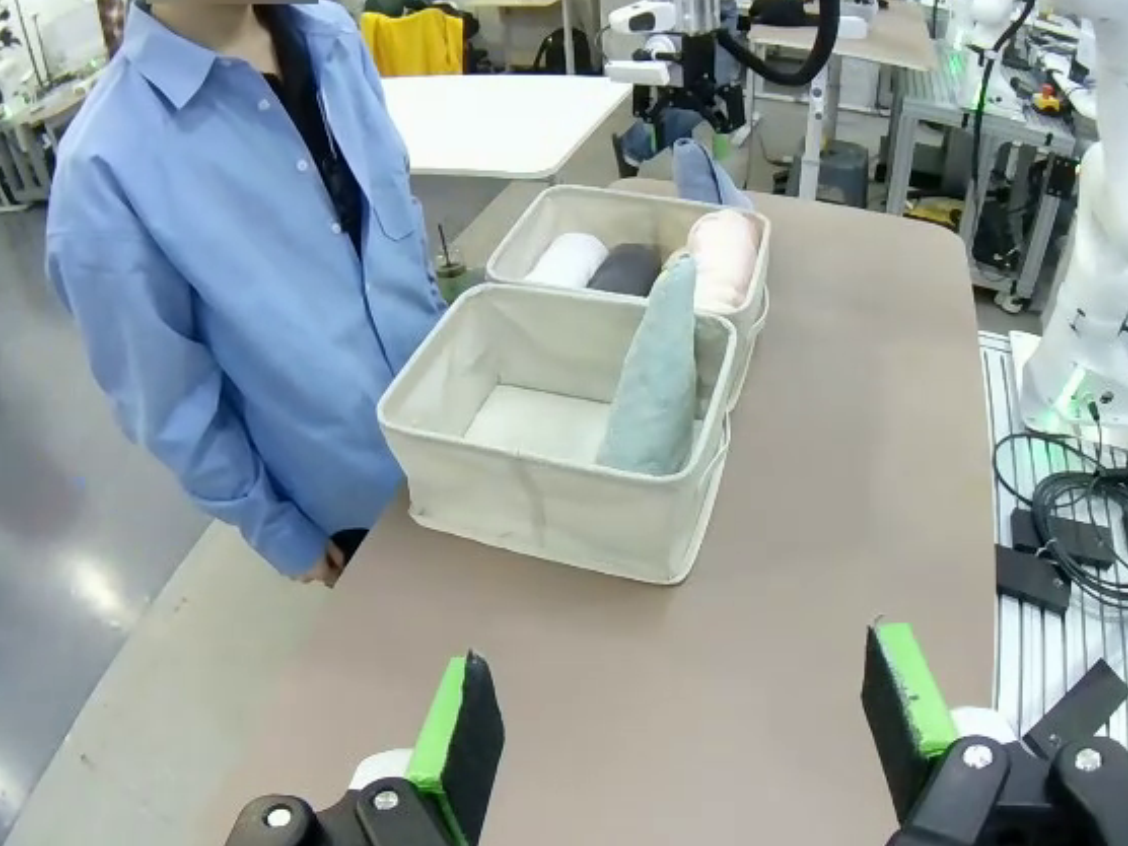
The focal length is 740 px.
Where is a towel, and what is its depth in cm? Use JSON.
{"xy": [652, 414], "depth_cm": 64.2}
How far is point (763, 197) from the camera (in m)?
1.137
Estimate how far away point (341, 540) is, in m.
0.951
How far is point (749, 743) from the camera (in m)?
0.537
